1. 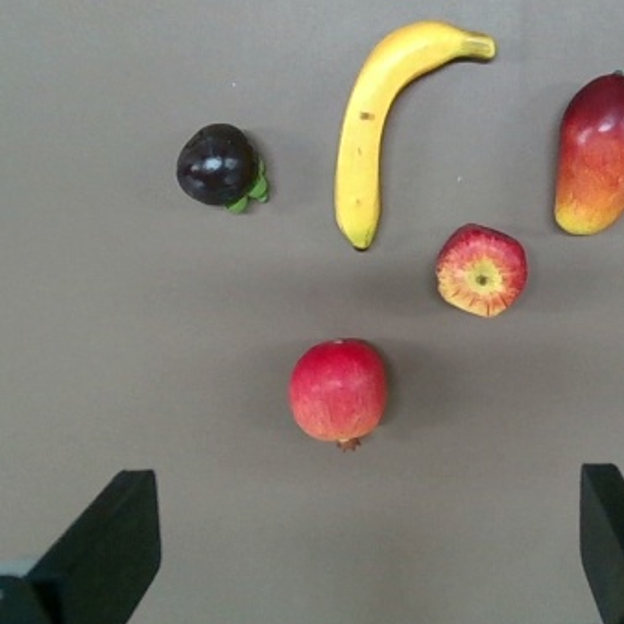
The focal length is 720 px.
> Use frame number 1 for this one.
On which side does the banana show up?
right
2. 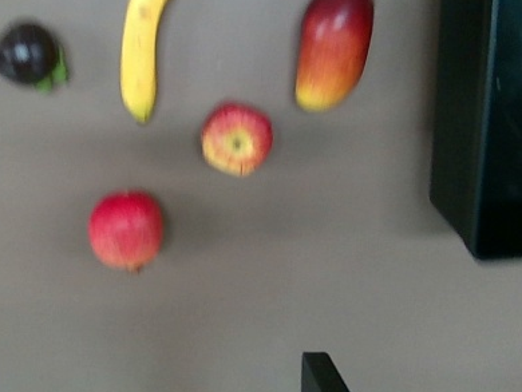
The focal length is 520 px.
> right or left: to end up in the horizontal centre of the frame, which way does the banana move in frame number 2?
right
